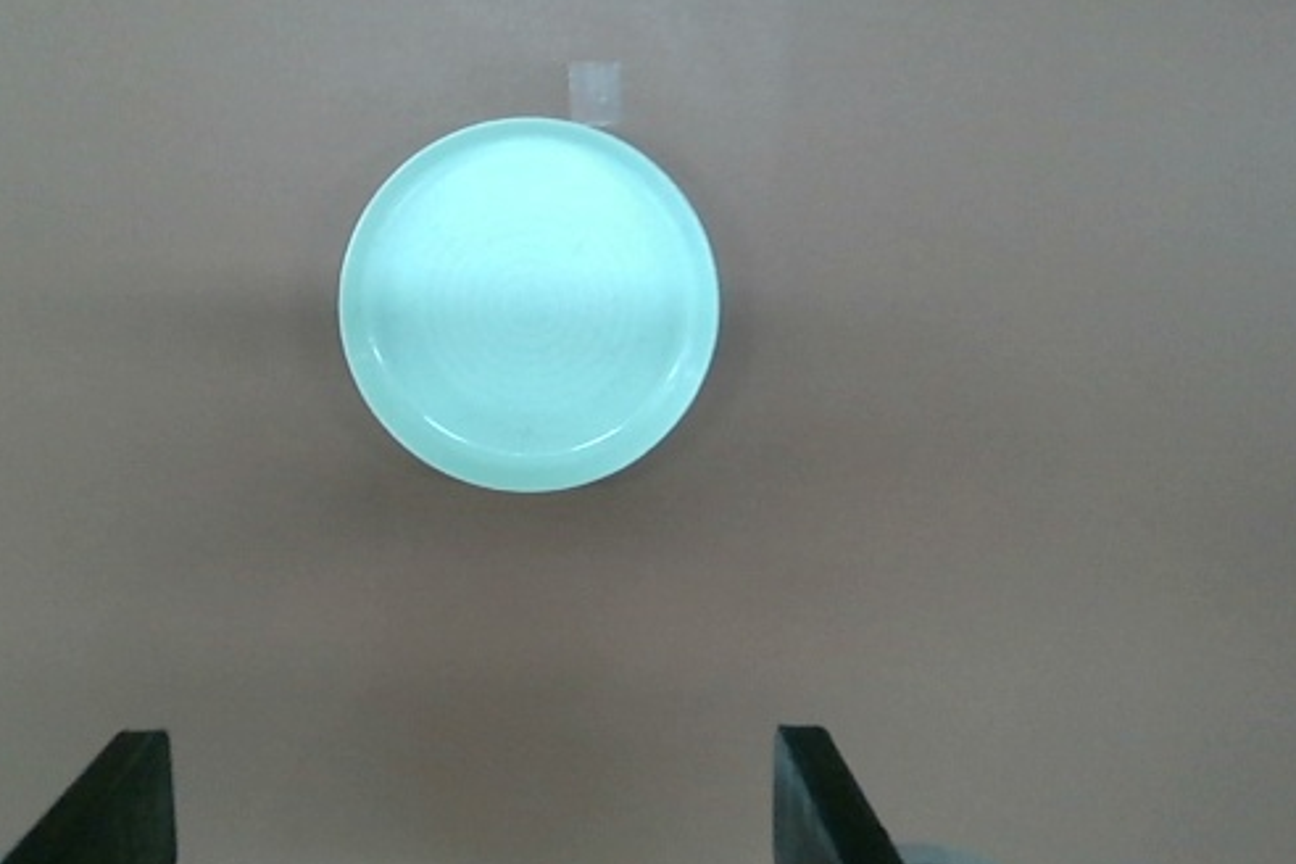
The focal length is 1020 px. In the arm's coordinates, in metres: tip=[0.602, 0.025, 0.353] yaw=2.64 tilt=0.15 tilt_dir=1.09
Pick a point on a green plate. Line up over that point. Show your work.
Green plate: at (530, 306)
Going straight down, the gripper lands at: (513, 317)
Gap right in the image ≈ 0.008 m
Gap up in the image ≈ 0.006 m
Image right, in the arm's axes = (cos(yaw), sin(yaw)) = (cos(2.64), sin(2.64)) = (-0.877, 0.481)
Image up, in the arm's axes = (-sin(yaw), cos(yaw)) = (-0.481, -0.877)
Move = gap right × image right + gap up × image up = 0.008 × (-0.877, 0.481) + 0.006 × (-0.481, -0.877) = (-0.010, -0.001) m
Goal = tip + move = (0.602, 0.025) + (-0.010, -0.001) = (0.592, 0.024) m
Distance to move = √((-0.010)² + (-0.001)²) = 0.010 m
Already lined up (within 0.02 m)? 0.010 < 0.02, so yes
